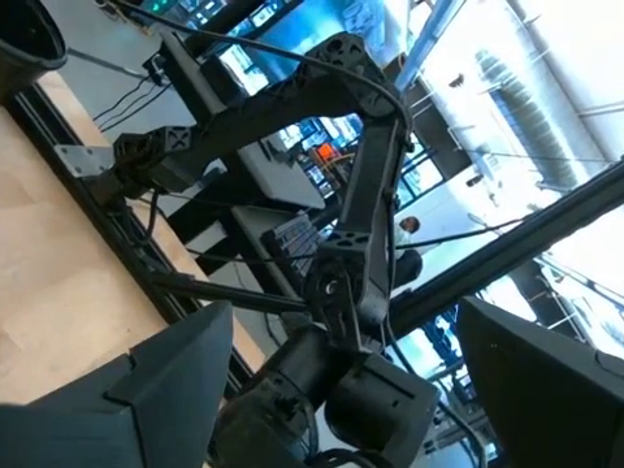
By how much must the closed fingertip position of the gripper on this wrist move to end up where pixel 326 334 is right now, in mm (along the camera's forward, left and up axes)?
(216, -3, -58)

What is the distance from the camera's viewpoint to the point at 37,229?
463 millimetres

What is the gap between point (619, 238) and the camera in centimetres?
385.1

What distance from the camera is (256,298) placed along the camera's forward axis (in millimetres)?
552

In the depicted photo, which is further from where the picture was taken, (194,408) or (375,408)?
(375,408)

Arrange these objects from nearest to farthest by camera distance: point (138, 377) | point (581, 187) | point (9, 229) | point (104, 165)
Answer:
point (138, 377) → point (9, 229) → point (581, 187) → point (104, 165)

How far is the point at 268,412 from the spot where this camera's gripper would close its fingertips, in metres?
0.21

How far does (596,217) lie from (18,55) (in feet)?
2.10

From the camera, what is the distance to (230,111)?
20.34 inches

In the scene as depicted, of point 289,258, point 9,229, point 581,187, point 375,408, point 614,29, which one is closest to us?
point 375,408

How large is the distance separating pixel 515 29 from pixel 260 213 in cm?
394.5

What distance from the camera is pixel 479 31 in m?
4.12

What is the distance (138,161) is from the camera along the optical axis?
54.2 centimetres

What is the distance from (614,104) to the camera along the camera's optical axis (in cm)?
348.1

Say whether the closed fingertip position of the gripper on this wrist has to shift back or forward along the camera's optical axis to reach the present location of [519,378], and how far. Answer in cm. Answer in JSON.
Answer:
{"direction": "back", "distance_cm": 2.9}

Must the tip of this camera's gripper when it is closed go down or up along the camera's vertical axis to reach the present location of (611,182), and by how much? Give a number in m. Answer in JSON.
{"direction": "up", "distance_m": 0.079}

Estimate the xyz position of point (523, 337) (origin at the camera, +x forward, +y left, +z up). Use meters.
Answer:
(0.080, -0.040, -0.020)

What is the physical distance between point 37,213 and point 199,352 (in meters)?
0.49

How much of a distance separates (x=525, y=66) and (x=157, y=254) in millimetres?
4265

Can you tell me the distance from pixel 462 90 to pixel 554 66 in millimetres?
881

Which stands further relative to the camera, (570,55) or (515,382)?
(570,55)

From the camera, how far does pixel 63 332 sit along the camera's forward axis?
1.356 ft

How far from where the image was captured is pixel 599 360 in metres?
0.07

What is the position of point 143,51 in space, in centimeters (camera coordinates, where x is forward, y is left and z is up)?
(398.1, 160.8, 174.3)

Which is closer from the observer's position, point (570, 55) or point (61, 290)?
point (61, 290)

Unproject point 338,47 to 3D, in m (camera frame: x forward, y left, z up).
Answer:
(0.432, -0.027, 0.191)

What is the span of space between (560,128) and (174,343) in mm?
4558
